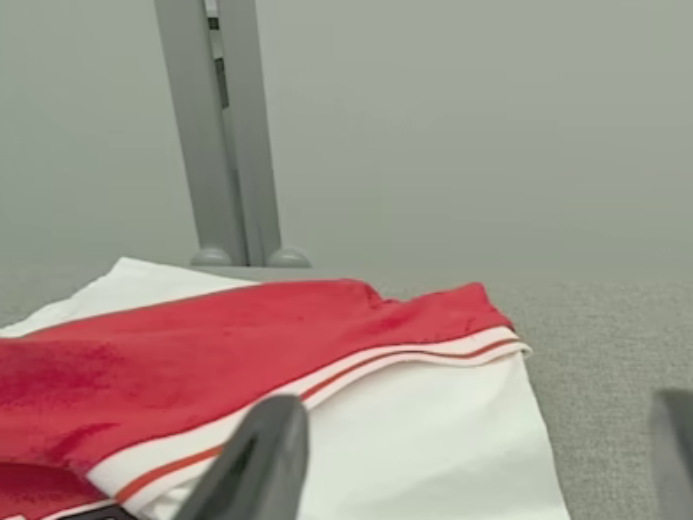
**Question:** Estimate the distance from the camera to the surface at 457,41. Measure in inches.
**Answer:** around 27.8 in

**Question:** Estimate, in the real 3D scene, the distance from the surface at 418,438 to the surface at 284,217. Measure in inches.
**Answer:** around 20.7 in

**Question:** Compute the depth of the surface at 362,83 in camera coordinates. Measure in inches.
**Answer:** around 28.7 in

